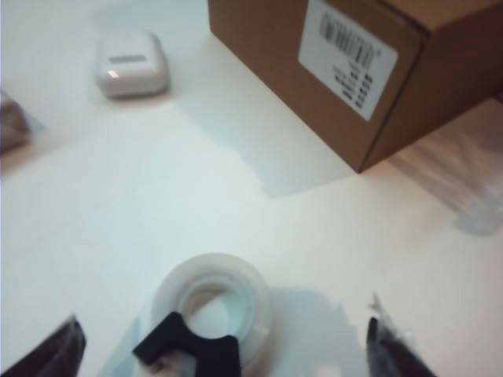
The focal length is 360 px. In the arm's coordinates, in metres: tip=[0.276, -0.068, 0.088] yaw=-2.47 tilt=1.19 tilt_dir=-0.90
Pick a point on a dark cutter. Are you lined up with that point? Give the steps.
Dark cutter: at (192, 349)
Going straight down, the gripper lands at: (230, 367)
Gap right in the picture ≈ -0.013 m
Gap up in the picture ≈ 0.006 m
Picture right, in the arm's axes = (cos(yaw), sin(yaw)) = (cos(-2.47), sin(-2.47)) = (-0.783, -0.622)
Picture up, in the arm's axes = (-sin(yaw), cos(yaw)) = (0.622, -0.783)
Move = gap right × picture right + gap up × picture up = -0.013 × (-0.783, -0.622) + 0.006 × (0.622, -0.783) = (0.014, 0.003) m
Goal = tip + move = (0.276, -0.068) + (0.014, 0.003) = (0.290, -0.065) m
Length of the move = √(0.014² + 0.003²) = 0.014 m
Lined up (within 0.02 m)? 0.014 < 0.02, so yes
